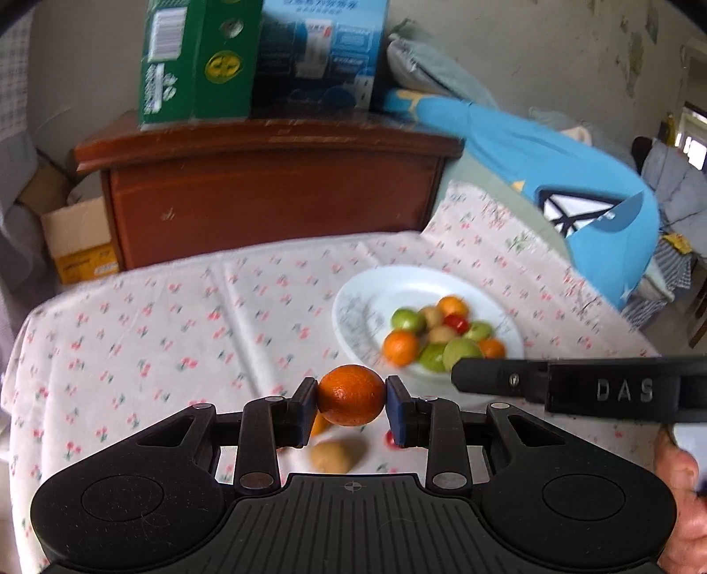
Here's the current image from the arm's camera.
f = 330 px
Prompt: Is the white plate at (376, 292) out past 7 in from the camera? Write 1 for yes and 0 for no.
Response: 1

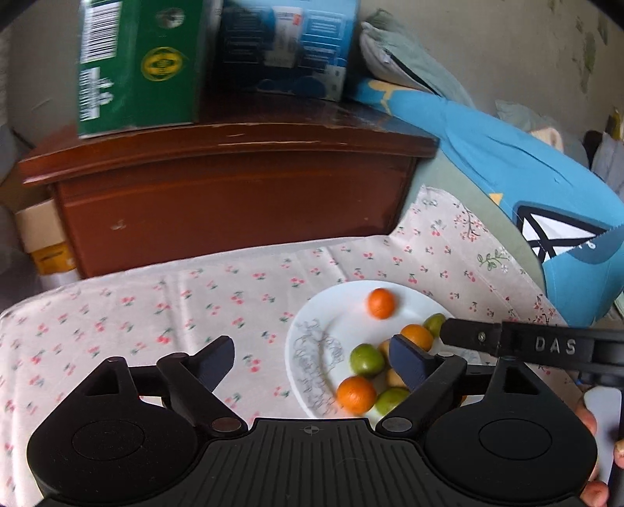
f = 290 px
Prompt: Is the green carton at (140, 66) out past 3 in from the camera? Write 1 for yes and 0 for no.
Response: 1

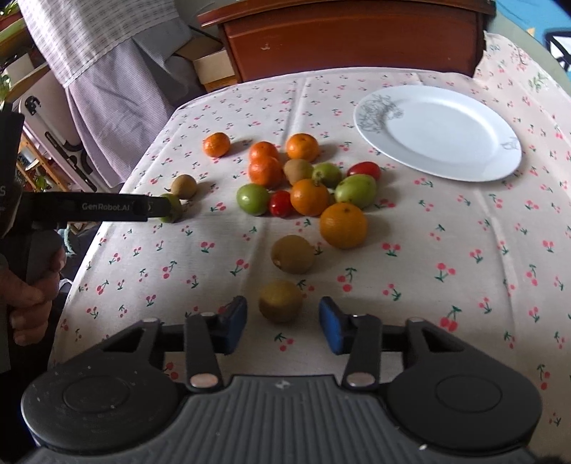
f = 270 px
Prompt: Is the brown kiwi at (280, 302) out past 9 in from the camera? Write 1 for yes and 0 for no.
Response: 0

